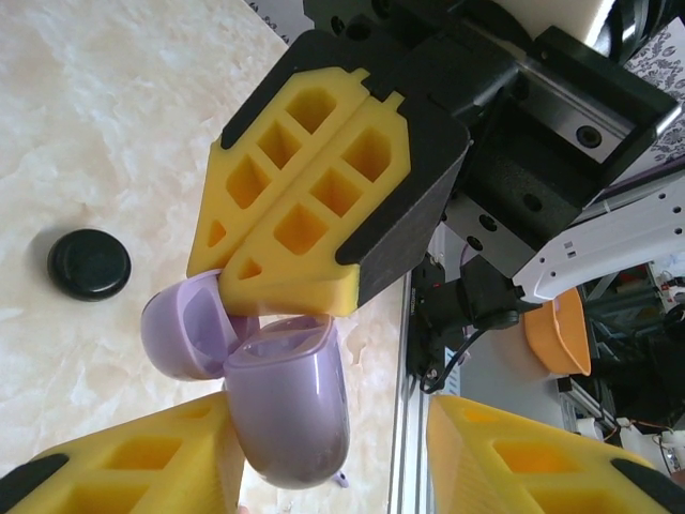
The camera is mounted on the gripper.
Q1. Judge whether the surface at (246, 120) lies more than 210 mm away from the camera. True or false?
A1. false

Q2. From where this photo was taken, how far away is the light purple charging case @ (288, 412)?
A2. 73 mm

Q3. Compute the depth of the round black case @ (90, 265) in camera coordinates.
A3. 271 mm

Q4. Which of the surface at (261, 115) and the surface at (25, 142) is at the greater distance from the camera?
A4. the surface at (25, 142)

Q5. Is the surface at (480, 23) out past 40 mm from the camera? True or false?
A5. true

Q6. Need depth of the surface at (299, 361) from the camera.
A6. 73 mm

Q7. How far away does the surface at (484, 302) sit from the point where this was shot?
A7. 489 mm

